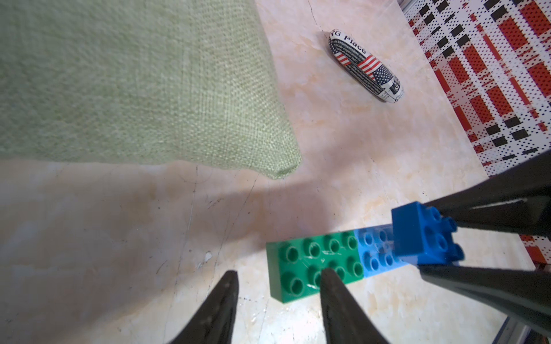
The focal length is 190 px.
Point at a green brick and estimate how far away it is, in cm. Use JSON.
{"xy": [299, 258], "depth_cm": 11.5}
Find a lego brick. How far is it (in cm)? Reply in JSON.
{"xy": [423, 240], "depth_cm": 11.4}
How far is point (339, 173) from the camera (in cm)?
26.0
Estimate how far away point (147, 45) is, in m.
0.07
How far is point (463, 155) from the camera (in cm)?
41.9
